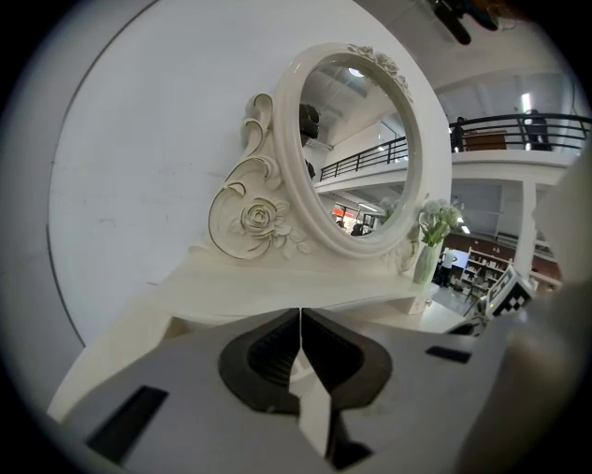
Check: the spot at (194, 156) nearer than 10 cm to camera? no
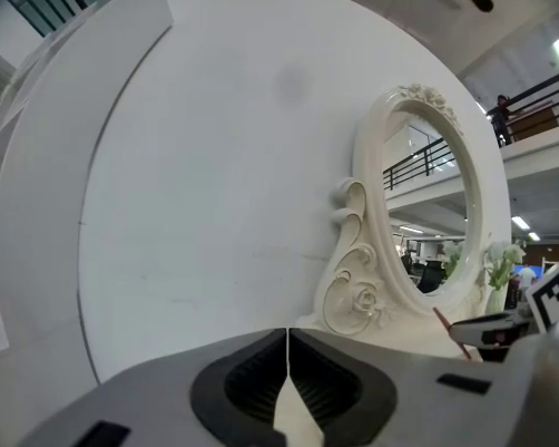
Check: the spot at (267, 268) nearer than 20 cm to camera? no
